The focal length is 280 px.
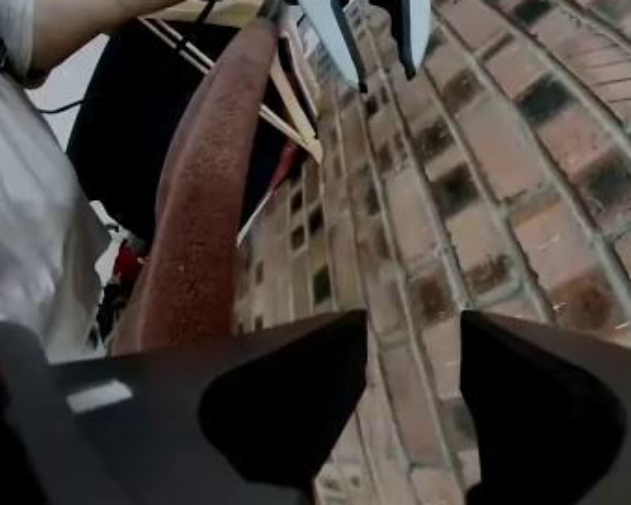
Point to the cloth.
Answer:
(206, 190)

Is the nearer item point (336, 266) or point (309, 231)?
point (336, 266)

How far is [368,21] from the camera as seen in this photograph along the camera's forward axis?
0.476 metres

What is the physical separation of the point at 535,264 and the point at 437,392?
0.150 m

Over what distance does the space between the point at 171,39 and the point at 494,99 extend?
538 mm

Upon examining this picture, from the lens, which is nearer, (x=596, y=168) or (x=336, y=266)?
(x=596, y=168)

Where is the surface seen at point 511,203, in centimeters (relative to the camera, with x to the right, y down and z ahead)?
(16.0, -3.5, 19.2)

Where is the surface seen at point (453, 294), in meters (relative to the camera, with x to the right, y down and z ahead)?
(0.121, 0.043, 0.238)

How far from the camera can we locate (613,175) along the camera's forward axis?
11.7 cm

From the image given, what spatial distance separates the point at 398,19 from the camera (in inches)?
6.60

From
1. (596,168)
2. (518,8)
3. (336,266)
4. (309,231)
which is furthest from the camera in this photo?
(309,231)

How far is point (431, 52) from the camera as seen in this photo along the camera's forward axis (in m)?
0.294

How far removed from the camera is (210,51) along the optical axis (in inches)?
16.89

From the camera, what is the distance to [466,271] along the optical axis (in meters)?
0.227

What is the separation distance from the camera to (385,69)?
0.384 metres

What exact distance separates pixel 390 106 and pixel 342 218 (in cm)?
17.9

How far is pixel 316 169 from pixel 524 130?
1.263ft

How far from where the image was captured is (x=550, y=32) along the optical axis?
148 millimetres
